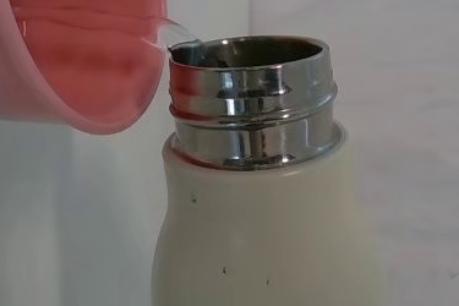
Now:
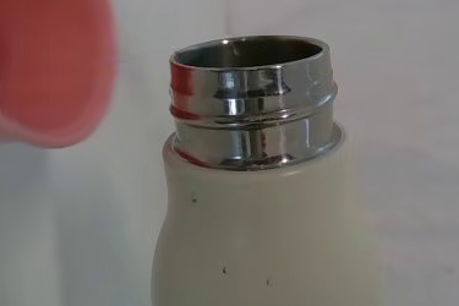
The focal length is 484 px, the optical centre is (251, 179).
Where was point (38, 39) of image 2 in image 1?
[82, 18]
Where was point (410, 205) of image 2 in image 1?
[419, 206]
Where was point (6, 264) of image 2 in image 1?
[24, 246]
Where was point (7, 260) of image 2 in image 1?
[25, 241]
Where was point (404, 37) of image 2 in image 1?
[425, 37]
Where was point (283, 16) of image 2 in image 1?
[303, 6]
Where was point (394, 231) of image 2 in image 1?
[401, 232]
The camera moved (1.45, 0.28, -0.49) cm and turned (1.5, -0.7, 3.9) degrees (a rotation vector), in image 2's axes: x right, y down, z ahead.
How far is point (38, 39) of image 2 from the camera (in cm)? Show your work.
Same point in image 1: (82, 18)
Lens distortion: small
Without the rotation = (82, 18) rotated by (-1.5, 0.7, -3.9) degrees = (80, 44)
Shift in x = 80 - 38 = 42 px
Pixels from centre = 80 - 251 = -171 px
Depth = (focal length · move right - pixels from centre · move ahead) / shift = (484 · 1.45 - (-171) · (-0.49)) / 42 = (701.8 - 83.79) / 42 = 618.01 / 42 = 14.7 cm
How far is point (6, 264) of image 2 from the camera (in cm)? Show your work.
Same point in image 1: (24, 246)
Lens distortion: small
Without the rotation = (24, 246) rotated by (-1.5, 0.7, -3.9) degrees = (36, 274)
Shift in x = 36 - 6 = 30 px
Pixels from centre = 36 - 251 = -215 px
Depth = (focal length · move right - pixels from centre · move ahead) / shift = (484 · 1.45 - (-215) · (-0.49)) / 30 = (701.8 - 105.35) / 30 = 596.45 / 30 = 19.9 cm
